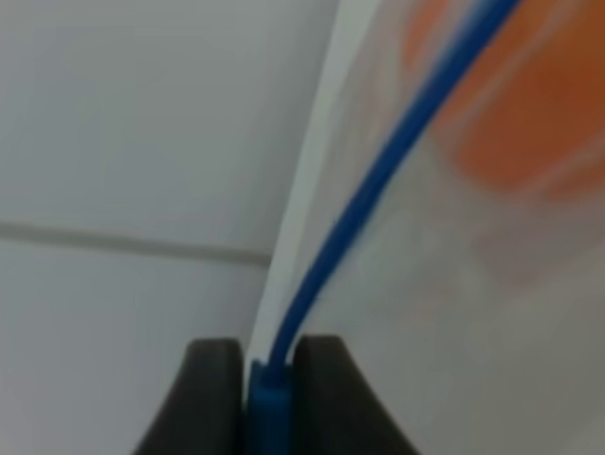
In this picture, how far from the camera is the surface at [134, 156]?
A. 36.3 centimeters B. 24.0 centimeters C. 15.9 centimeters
A
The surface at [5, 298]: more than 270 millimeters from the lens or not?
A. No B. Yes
B
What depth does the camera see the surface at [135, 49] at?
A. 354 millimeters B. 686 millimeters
A
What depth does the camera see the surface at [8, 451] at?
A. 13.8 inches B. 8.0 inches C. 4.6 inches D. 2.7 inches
A
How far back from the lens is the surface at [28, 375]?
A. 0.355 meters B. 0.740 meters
A
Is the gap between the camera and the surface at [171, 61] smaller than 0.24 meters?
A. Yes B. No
B
